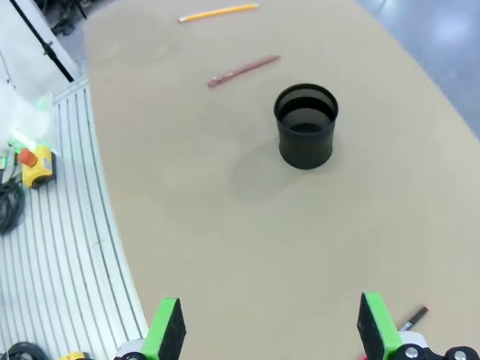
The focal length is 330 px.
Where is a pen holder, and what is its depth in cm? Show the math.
Position in the image: (305, 109)
Edge pixels: (305, 84), (305, 168)
Size in pixels = 168 - 84 = 84 px
True size ≈ 12.1 cm
Depth = focal length * true size / size in pixels = 330 * 12.1 / 84 = 47.5 cm
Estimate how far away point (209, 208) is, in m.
0.485
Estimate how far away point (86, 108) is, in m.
0.763
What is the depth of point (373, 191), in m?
0.468
